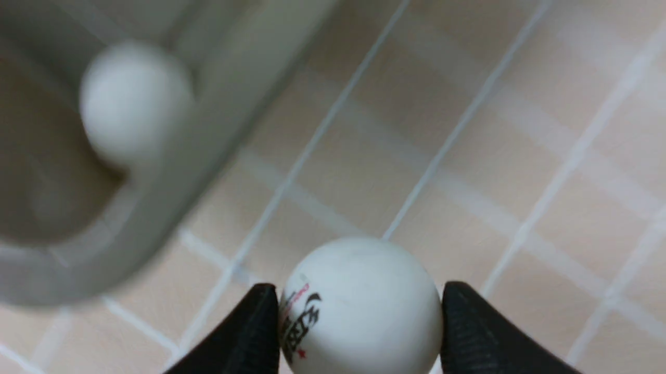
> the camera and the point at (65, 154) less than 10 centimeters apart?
nope
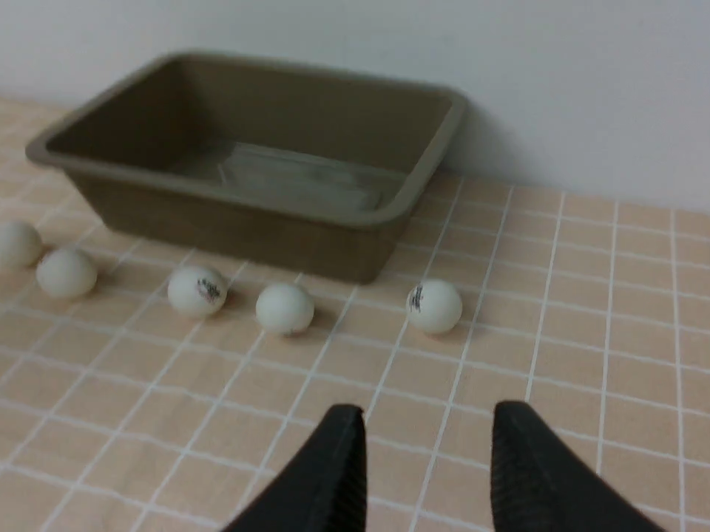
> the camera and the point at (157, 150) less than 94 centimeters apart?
yep
